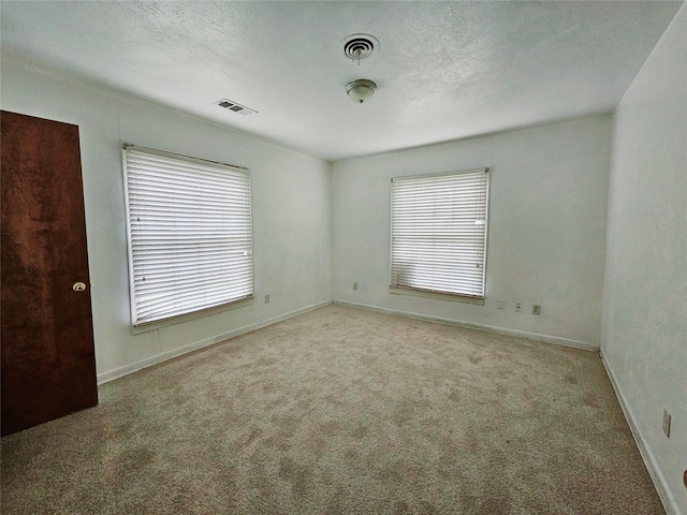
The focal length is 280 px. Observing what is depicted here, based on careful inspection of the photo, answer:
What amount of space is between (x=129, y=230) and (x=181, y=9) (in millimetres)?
1904

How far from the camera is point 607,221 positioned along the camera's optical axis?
297 centimetres

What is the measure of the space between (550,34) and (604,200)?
6.98 ft

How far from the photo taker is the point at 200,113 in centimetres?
296

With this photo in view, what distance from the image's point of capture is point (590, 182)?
305cm

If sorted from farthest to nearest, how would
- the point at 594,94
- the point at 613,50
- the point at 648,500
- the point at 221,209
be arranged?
the point at 221,209 > the point at 594,94 > the point at 613,50 > the point at 648,500

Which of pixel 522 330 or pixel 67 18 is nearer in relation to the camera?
pixel 67 18

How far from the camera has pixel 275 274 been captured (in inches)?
163

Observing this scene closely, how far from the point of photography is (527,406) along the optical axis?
2148 mm

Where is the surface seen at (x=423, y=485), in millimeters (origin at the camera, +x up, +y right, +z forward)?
(-1189, 417, 1480)

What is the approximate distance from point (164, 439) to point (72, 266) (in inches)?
55.5

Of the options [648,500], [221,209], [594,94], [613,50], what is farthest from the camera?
[221,209]

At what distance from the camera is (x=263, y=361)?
2.92 metres

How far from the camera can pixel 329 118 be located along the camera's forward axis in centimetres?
303

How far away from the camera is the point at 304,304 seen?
4.68 meters

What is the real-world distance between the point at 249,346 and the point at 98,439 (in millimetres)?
1556

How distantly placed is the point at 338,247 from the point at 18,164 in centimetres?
386

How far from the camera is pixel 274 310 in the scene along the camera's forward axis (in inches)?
163

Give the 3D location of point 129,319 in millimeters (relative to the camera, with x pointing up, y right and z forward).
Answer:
(-581, -2016, 2674)

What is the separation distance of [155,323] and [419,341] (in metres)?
2.87

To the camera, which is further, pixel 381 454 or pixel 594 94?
pixel 594 94

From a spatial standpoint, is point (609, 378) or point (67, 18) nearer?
point (67, 18)

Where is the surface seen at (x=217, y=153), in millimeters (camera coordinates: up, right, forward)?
(1207, -1470, 3309)
